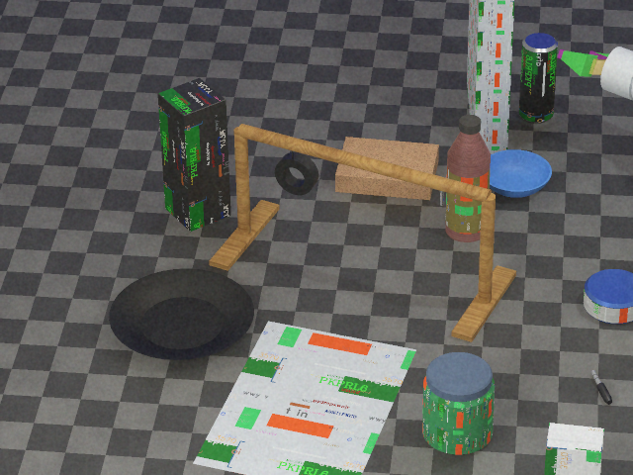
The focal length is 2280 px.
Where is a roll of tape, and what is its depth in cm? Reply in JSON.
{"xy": [290, 180], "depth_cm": 316.6}
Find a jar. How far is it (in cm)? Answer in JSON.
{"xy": [458, 404], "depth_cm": 283.4}
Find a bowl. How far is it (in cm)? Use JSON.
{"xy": [518, 173], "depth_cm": 336.7}
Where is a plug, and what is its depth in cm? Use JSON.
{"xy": [601, 389], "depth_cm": 297.0}
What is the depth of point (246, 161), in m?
3.170
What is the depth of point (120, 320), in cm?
308.8
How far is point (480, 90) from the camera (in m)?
3.344
